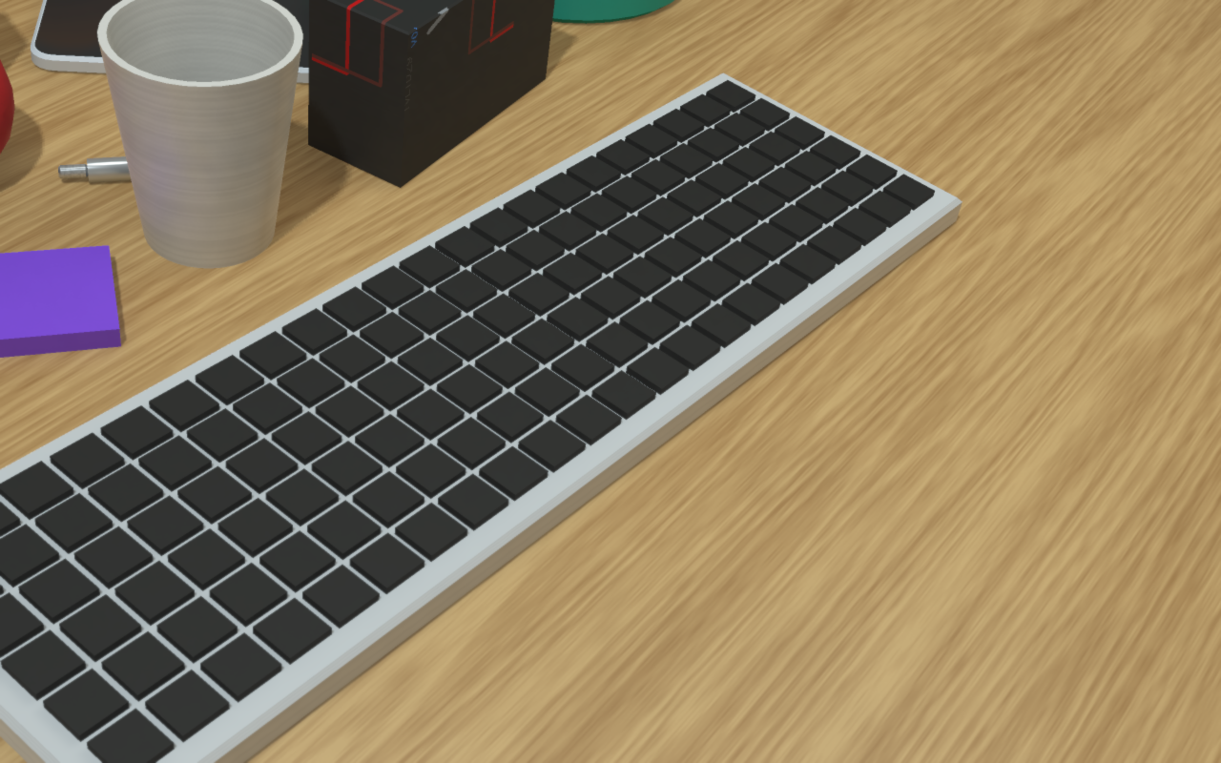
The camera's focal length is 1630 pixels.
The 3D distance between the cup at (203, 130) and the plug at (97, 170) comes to 9.6 centimetres.
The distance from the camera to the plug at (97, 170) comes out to 63.9 centimetres.
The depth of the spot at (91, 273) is 59.1 centimetres.
